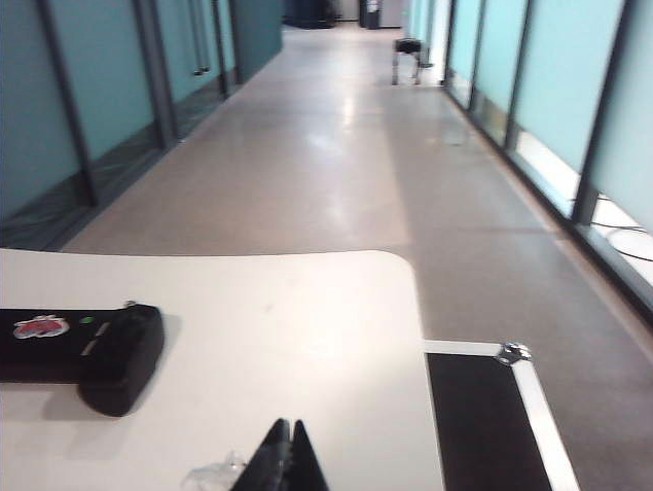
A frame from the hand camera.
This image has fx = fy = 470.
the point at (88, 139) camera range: 2.16 m
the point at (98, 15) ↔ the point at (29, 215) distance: 1.02 m
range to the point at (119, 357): 0.38 m
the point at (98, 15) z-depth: 2.19 m
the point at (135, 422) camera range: 0.37 m
